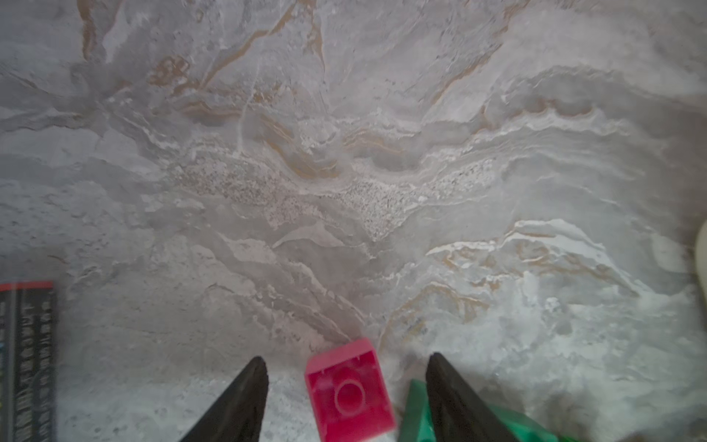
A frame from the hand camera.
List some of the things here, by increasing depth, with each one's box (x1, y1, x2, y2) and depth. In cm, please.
- red block: [305, 338, 395, 442]; 10.6 cm
- green plastic object: [398, 379, 579, 442]; 11.0 cm

